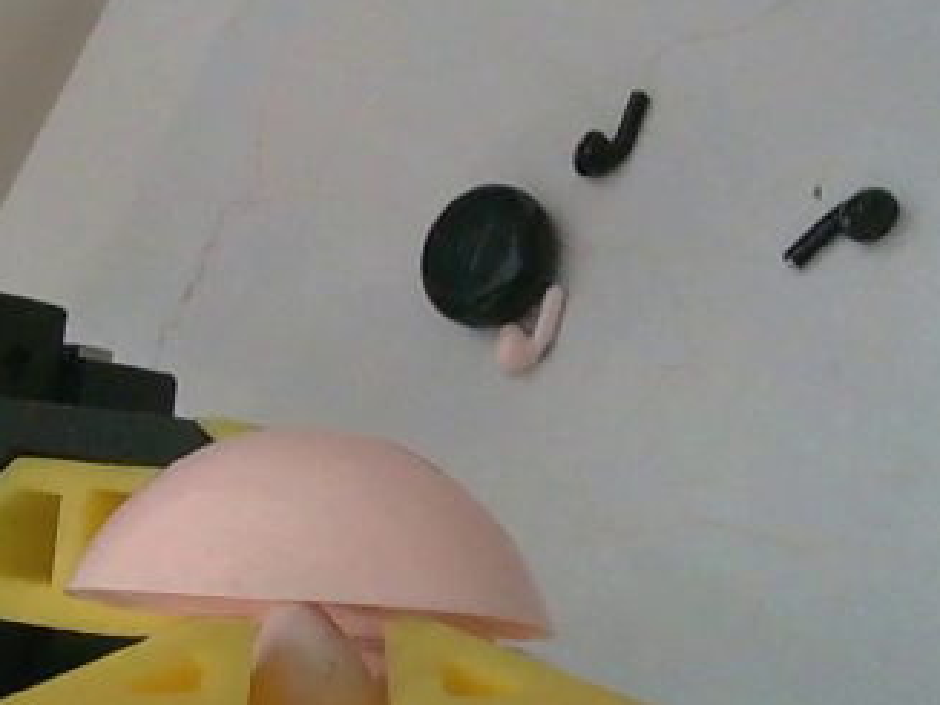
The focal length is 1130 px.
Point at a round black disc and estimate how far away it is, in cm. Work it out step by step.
Pixel: (492, 260)
Endpoints: (488, 185), (488, 329)
Size in the image = 329 - 185 = 144 px
Real size ≈ 4.8 cm
Depth = focal length × real size / size in the image = 1130 × 4.8 / 144 = 37.7 cm
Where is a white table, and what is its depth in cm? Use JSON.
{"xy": [892, 533], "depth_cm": 27.8}
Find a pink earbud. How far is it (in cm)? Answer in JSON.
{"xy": [320, 692], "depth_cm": 8.9}
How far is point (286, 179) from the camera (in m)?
0.48
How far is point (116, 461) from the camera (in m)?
0.13
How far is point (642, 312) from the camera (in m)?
0.34
